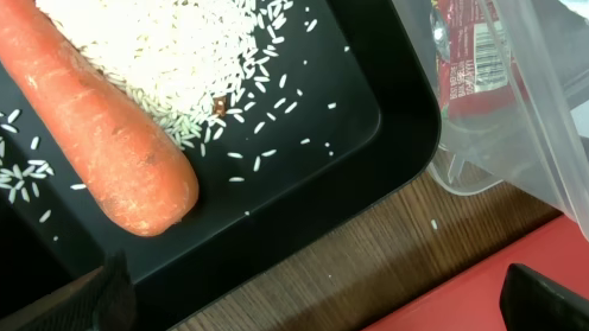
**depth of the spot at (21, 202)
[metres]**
0.175 metres

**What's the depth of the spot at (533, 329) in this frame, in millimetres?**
80 millimetres

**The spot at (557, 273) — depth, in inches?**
9.1 inches

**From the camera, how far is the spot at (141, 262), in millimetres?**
189 millimetres

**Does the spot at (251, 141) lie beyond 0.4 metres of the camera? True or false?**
False

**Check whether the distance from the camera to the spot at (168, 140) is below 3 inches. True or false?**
False

